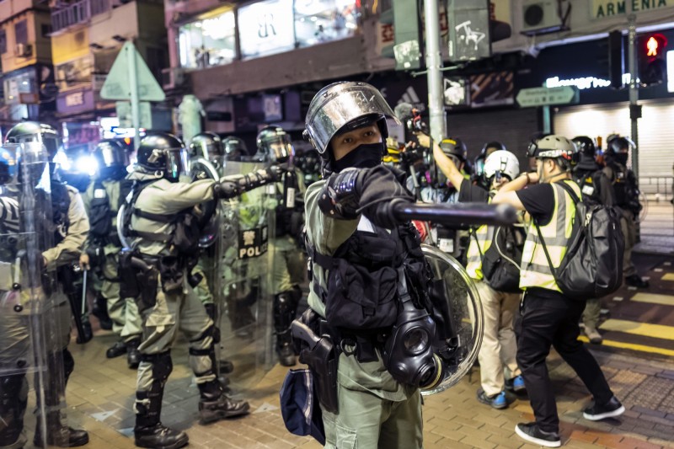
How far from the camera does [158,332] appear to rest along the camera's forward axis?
4.61m

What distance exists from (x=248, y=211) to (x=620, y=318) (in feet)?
15.5

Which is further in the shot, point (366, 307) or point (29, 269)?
point (29, 269)

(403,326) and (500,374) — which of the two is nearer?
(403,326)

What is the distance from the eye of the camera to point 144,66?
7.51 meters

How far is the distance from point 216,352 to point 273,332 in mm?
871

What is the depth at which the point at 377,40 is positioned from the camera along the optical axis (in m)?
16.4

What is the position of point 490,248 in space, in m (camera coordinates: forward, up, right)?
(4.89, -0.20, 1.24)

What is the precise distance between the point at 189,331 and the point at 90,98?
26002 mm

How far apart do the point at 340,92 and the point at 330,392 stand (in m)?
1.24

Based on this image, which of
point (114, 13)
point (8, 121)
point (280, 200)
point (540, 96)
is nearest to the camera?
point (280, 200)

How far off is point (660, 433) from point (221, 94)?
766 inches

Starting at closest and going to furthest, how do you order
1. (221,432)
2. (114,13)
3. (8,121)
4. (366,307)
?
(366,307)
(221,432)
(8,121)
(114,13)

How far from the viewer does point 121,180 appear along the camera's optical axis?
7.44 meters

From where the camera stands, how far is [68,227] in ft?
16.0

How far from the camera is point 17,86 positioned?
3228 centimetres

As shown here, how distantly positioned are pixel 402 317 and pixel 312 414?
70cm

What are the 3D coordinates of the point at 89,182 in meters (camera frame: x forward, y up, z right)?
(8.16, 0.56, -3.31)

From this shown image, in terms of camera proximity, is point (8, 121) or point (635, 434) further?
point (8, 121)

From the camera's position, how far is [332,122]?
2391 mm

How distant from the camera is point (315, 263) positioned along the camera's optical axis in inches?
99.9

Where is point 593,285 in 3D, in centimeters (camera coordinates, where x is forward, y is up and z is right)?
(403, -41, 170)

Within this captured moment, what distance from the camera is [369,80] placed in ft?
58.0
